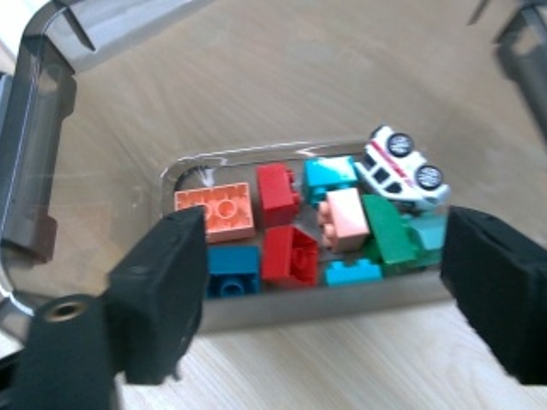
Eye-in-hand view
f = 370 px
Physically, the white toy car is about 0.059 m in length.
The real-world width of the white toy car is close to 0.035 m.
